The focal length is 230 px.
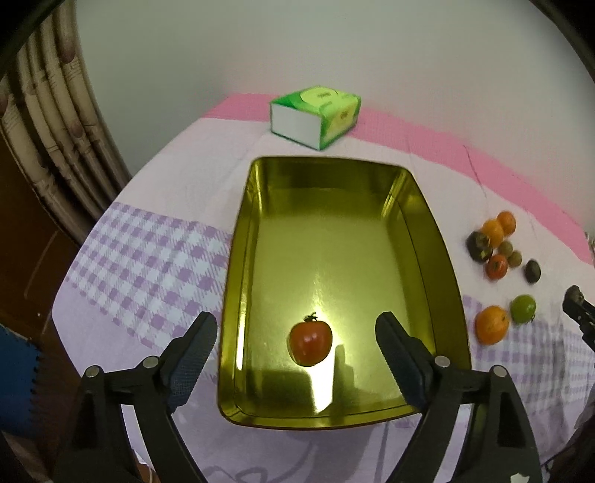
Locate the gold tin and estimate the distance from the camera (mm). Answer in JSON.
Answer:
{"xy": [441, 256], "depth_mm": 173}

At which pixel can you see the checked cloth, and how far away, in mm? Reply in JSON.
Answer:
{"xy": [149, 268], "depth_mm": 204}

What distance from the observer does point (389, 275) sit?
0.208 m

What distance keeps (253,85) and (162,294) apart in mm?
503

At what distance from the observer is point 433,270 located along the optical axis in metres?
0.186

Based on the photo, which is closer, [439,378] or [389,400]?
[439,378]

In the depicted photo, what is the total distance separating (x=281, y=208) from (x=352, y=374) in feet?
0.588

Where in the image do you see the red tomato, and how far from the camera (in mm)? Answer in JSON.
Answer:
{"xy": [311, 343], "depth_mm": 149}

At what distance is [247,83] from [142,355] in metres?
0.569

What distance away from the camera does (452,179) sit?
30.3 centimetres

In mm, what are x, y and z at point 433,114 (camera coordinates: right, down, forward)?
(295, -298, 360)

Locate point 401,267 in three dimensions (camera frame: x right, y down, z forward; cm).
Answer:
(10.6, 1.4, 21.3)

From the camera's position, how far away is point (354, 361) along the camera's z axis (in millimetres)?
166

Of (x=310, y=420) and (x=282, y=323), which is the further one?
(x=282, y=323)

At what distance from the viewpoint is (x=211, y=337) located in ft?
0.327

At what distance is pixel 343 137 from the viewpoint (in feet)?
1.120

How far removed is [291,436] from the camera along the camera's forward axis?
133 mm

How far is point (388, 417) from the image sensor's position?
0.108m

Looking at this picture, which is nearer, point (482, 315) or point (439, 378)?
point (439, 378)

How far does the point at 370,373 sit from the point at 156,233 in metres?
0.259

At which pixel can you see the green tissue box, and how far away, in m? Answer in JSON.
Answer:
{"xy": [315, 112], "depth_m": 0.268}
